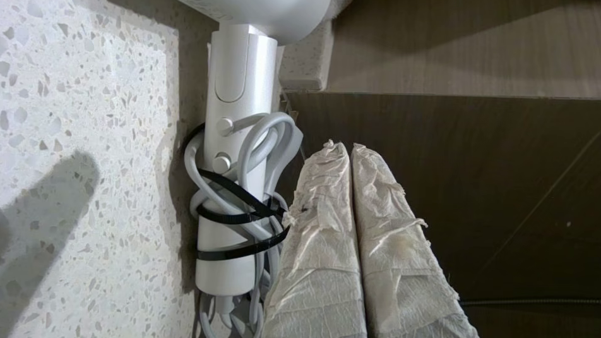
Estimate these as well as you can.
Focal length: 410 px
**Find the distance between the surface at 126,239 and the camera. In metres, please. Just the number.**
0.189

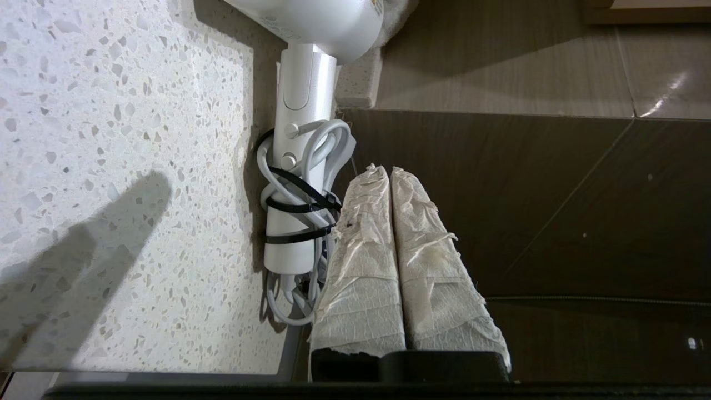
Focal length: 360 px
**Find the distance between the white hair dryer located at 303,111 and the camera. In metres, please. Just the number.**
0.223

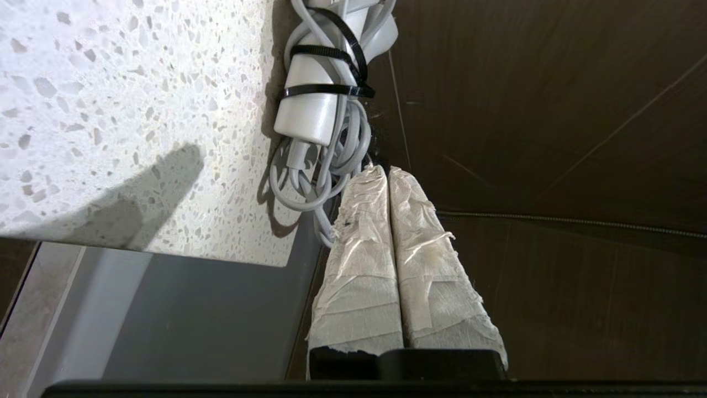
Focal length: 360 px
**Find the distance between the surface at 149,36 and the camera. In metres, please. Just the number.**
0.132

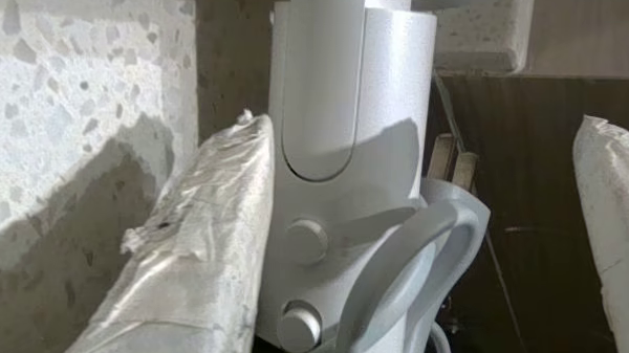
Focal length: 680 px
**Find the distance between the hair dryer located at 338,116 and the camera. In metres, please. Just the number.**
0.140

